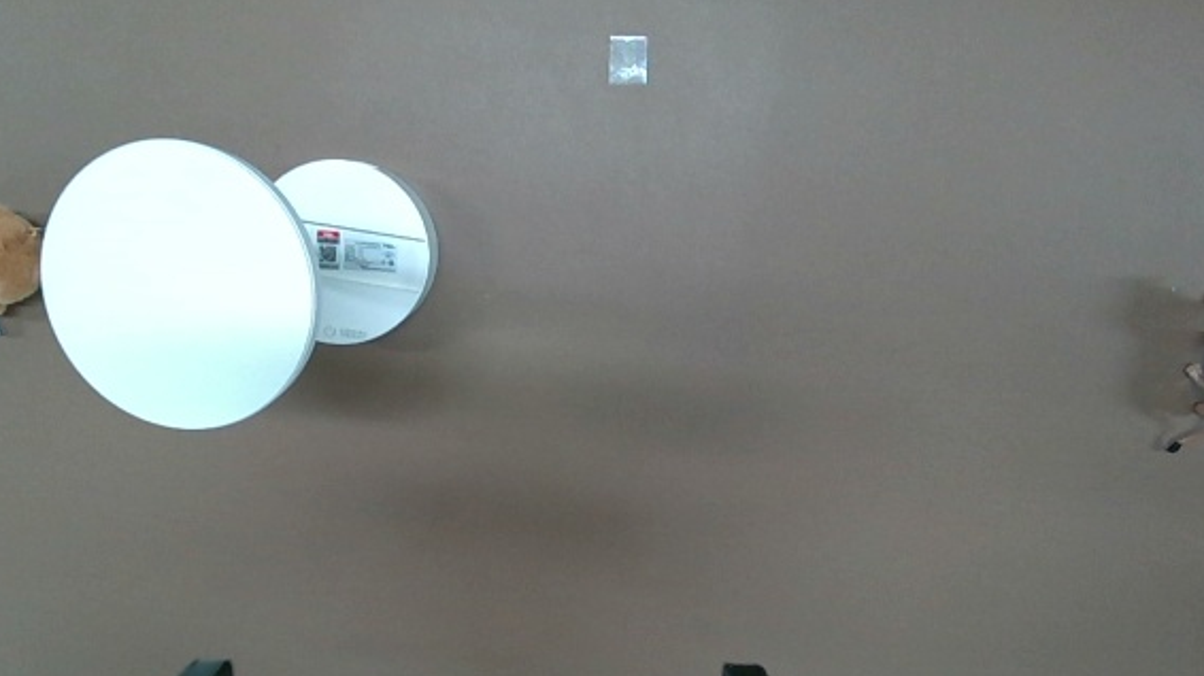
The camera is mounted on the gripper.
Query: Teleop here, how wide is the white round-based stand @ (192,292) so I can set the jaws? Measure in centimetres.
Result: 10.6 centimetres
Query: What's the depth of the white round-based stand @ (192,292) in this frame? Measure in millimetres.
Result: 328 millimetres
